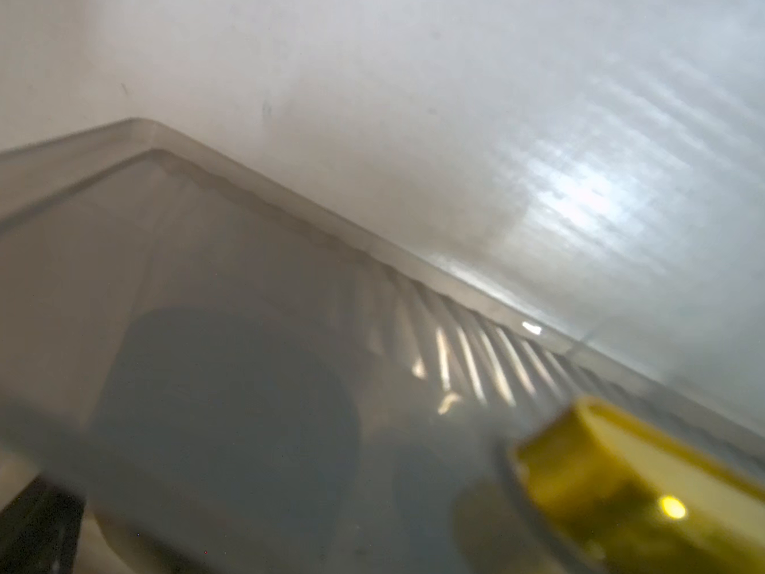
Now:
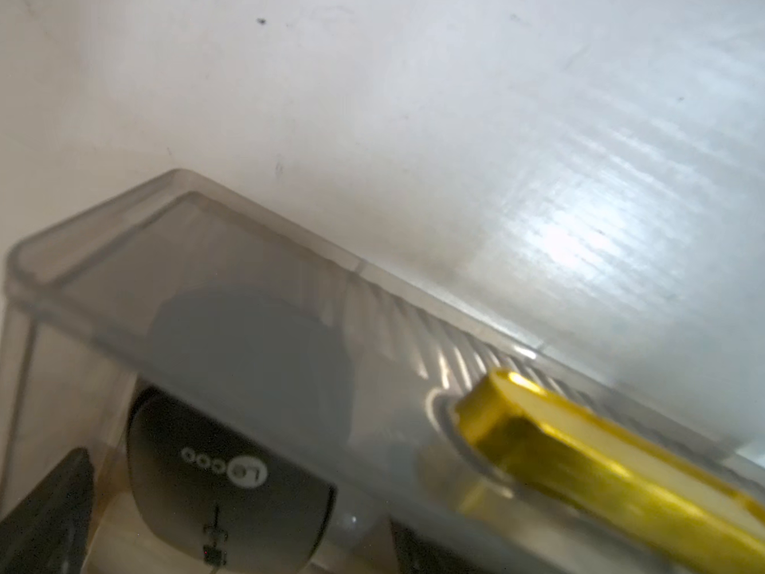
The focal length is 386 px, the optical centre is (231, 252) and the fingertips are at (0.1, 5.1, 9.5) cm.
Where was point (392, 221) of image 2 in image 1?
[407, 184]
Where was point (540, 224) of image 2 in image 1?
[582, 196]
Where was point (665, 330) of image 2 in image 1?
[747, 314]
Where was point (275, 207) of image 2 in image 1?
[263, 167]
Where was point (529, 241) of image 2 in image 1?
[572, 215]
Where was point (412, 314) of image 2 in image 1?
[438, 303]
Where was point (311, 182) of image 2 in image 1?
[307, 131]
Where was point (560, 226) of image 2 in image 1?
[607, 198]
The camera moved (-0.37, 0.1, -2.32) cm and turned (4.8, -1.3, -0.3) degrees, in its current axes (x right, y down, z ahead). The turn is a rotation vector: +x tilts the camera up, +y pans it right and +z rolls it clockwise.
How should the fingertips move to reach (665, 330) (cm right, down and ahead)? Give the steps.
Same point in image 1: (747, 314)
Lens distortion: small
Without the rotation = (747, 314) rotated by (-4.8, 1.3, 0.3) degrees = (781, 353)
Parallax in x = 781 - 665 = 116 px
Pixels from centre = 781 - 231 = 550 px
Depth = (focal length · move right - pixels from centre · move ahead) / parallax = (386 · (-0.37) - 550 · (-2.32)) / 116 = (-142.82 - (-1276)) / 116 = 1133.18 / 116 = 9.8 cm
Right of the camera = (x - centre x) · depth / focal length = (665 - 231) · 9.8 / 386 = 11.0 cm
Down from the camera = (y - centre y) · depth / focal length = (330 - 252) · 9.8 / 386 = 2.0 cm
Offset = (right, down, depth) - fingertips = (11.0, 2.0, 9.8) - (0.1, 5.1, 9.5) = (10.9, -3.1, 0.3) cm
Between the fingers? no
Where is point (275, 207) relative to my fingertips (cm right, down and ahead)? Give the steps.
Same point in image 1: (263, 167)
Lens distortion: small, but non-square pixels can throw off triangulation
Depth by eye ≈ 11.3 cm
Right of the camera = (x - centre x) · depth / focal length = (275 - 231) · 11.3 / 386 = 1.3 cm
Down from the camera = (y - centre y) · depth / focal length = (207 - 252) · 11.3 / 386 = -1.3 cm
Offset = (right, down, depth) - fingertips = (1.3, -1.3, 11.3) - (0.1, 5.1, 9.5) = (1.2, -6.4, 1.8) cm
Between the fingers? no
